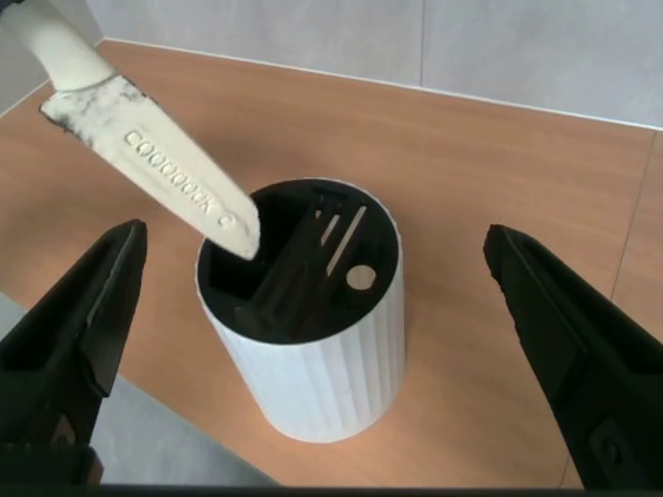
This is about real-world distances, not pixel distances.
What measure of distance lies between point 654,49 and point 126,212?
28.44 inches

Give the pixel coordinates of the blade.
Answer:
(144,144)

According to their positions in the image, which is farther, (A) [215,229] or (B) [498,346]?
(B) [498,346]

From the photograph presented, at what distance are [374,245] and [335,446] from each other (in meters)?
0.224

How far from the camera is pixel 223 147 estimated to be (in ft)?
2.422

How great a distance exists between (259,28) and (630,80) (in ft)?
1.894

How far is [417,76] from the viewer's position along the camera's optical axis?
0.729m

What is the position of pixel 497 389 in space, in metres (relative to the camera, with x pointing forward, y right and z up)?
(0.446, 0.156, -0.135)

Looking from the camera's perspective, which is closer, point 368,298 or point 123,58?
point 368,298

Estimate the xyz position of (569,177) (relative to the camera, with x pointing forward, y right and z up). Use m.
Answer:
(0.595, 0.296, 0.089)

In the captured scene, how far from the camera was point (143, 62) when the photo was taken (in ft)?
3.157

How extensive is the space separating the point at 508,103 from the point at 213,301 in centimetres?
57.3

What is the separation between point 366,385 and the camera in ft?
1.146

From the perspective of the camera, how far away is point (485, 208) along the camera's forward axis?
58.3 centimetres

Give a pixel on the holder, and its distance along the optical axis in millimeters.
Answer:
(309, 360), 291 millimeters

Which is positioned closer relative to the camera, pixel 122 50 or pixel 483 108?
pixel 483 108

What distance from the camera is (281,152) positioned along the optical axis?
2.318 ft

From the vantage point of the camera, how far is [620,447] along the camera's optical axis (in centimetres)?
8.0

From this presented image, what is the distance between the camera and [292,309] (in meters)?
0.292
